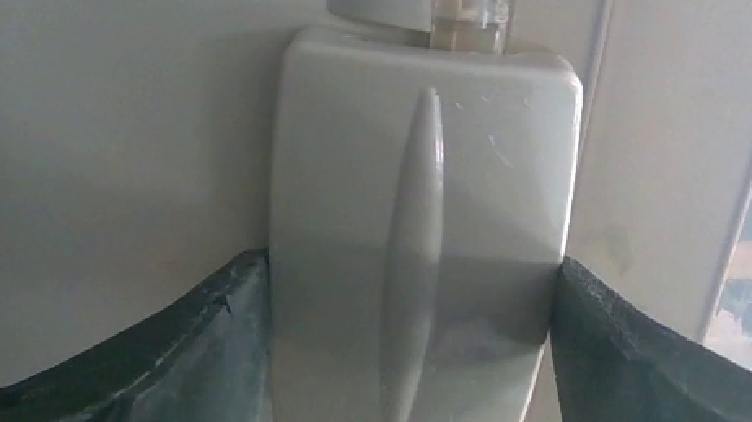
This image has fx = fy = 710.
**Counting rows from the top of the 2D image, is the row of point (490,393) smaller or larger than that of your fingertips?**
larger

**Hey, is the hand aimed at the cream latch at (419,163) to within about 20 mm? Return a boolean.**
false

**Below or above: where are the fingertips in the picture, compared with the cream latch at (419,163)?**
below

